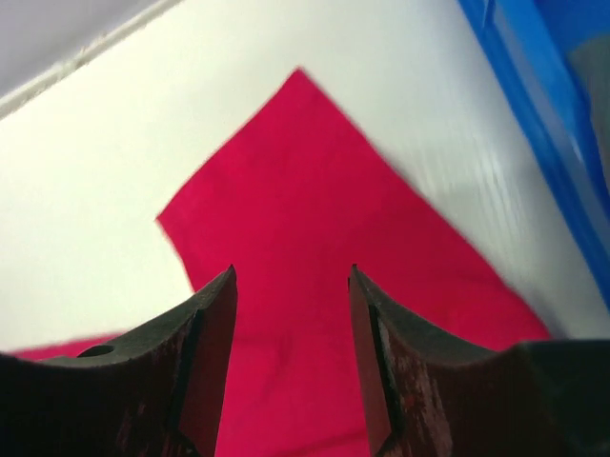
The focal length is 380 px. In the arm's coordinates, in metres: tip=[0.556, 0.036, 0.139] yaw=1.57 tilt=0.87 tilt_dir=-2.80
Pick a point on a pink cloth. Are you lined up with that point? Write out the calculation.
Pink cloth: pixel (295, 202)
Where the gripper would land if it went straight down: (362, 248)
Error right in the picture ≈ -0.048 m
Error up in the picture ≈ 0.032 m
Picture right, in the arm's axes = (cos(yaw), sin(yaw)) = (cos(1.57), sin(1.57)) = (0.001, 1.000)
Picture up, in the arm's axes = (-sin(yaw), cos(yaw)) = (-1.000, 0.001)
Move = error right · picture right + error up · picture up = -0.048 · (0.001, 1.000) + 0.032 · (-1.000, 0.001) = (-0.032, -0.048) m
Target = tip + move = (0.556, 0.036) + (-0.032, -0.048) = (0.524, -0.012) m
Distance to move = √((-0.032)² + (-0.048)²) = 0.058 m
Lined up (within 0.02 m)? 0.058 ≥ 0.02, so no
